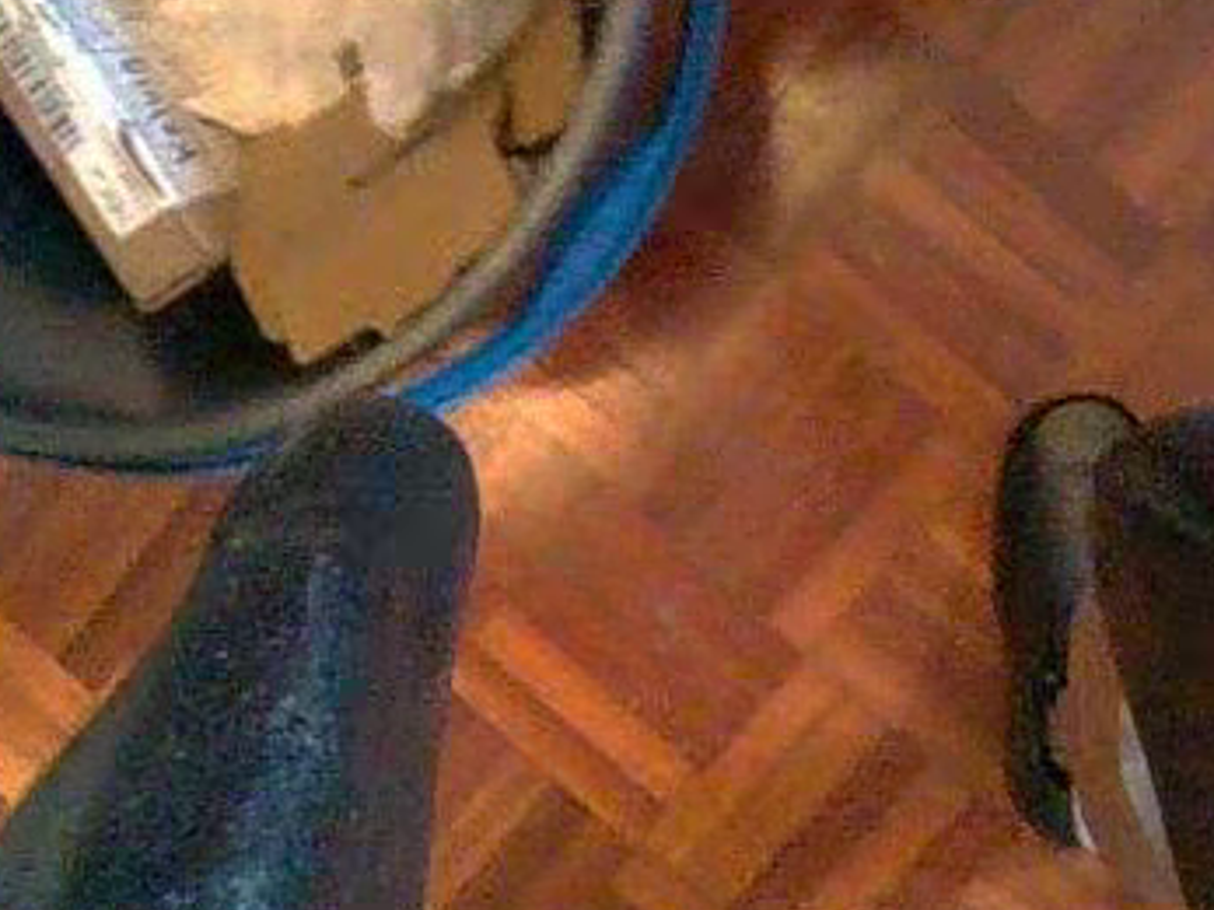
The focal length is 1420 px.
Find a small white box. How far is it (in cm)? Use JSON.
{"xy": [85, 117], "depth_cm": 46.3}
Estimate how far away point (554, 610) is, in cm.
66.6
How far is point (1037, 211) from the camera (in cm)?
63.1
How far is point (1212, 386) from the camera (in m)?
0.621
